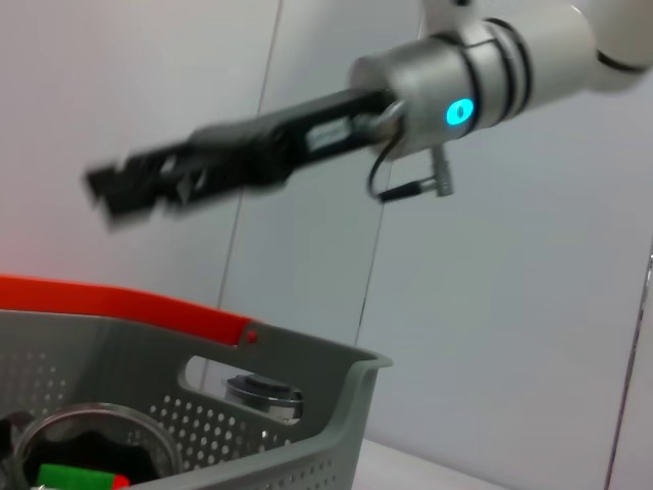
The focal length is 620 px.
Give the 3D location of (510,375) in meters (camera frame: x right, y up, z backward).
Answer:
(0.274, -0.181, -0.900)

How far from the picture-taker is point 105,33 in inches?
19.42

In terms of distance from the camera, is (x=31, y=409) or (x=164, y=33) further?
(x=164, y=33)

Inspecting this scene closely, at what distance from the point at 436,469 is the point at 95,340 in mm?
568

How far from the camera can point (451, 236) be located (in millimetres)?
970

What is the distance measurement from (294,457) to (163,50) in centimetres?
40.3

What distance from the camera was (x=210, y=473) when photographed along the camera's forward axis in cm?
23.0

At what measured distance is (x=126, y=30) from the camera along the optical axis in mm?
510

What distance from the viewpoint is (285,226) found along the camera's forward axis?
76.7 cm

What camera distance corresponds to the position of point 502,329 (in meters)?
0.915

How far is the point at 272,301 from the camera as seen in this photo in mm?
764

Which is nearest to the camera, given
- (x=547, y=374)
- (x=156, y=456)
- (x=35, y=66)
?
(x=156, y=456)

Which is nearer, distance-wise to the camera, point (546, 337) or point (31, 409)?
point (31, 409)

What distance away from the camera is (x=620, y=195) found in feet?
2.852

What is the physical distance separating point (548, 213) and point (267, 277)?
17.17 inches

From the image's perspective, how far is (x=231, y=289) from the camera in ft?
2.245

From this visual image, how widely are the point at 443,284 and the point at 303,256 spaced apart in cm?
26.3

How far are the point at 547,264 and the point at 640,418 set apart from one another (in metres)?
0.232

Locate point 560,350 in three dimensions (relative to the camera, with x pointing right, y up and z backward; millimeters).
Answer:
(335, -142, -875)

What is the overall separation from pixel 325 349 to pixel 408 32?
73.3cm

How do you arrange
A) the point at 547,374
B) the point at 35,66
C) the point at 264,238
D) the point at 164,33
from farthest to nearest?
the point at 547,374
the point at 264,238
the point at 164,33
the point at 35,66

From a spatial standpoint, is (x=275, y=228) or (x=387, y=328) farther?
(x=387, y=328)

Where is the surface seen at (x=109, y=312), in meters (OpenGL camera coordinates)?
(-0.165, -0.050, -0.492)
